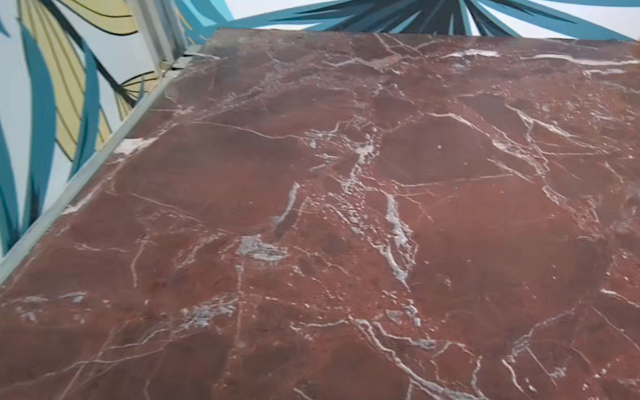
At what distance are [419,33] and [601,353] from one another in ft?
1.119

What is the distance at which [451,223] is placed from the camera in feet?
0.736

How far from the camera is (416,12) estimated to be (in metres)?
0.396

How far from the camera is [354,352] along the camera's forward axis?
0.572 feet

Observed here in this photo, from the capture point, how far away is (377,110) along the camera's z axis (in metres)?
0.316

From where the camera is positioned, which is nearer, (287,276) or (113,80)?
(287,276)

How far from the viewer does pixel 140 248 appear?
0.761ft

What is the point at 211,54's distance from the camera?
40.8cm

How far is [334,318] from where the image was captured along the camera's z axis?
188 millimetres

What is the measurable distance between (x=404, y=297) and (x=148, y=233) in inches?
6.38

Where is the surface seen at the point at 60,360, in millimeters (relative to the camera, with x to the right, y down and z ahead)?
(-127, 75, 186)

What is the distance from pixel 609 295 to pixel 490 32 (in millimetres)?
298

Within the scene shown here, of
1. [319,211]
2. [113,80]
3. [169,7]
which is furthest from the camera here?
[169,7]

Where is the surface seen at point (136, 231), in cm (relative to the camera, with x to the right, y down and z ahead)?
(-11.6, 2.0, 24.2)

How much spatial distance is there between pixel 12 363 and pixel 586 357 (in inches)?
10.95

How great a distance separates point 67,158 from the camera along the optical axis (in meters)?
0.355

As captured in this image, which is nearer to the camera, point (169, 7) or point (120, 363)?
point (120, 363)

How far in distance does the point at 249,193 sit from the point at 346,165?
0.071 metres

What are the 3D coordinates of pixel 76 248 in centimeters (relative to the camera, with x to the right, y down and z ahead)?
(-14.9, 2.9, 23.6)

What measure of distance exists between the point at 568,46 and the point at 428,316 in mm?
335

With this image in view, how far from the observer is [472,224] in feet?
0.731

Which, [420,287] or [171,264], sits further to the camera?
[171,264]

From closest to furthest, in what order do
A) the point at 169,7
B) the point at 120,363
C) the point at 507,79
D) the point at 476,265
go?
the point at 120,363, the point at 476,265, the point at 507,79, the point at 169,7
